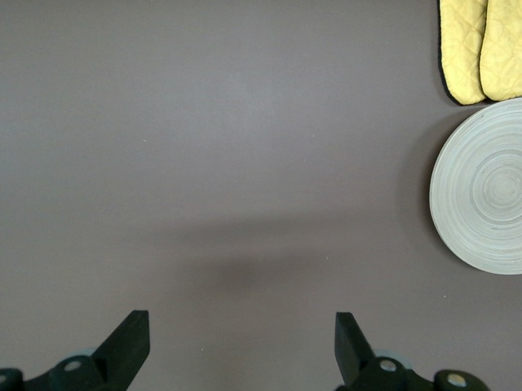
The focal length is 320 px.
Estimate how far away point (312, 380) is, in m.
0.592
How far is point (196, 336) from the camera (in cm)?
57.1
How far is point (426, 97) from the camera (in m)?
0.529
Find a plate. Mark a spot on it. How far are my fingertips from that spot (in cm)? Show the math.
Where the fingertips would meet: at (243, 318), depth: about 16.4 cm
Plate: at (475, 187), depth: about 53.8 cm
Forward = object depth - fingertip depth = 53.8 - 16.4 = 37.4 cm
Right of the fingertips: about 37.5 cm
Down from the fingertips: about -8.2 cm
Distance = sqrt(forward^2 + right^2 + down^2) = sqrt(37.4^2 + 37.5^2 + (-8.2)^2) = 53.6 cm
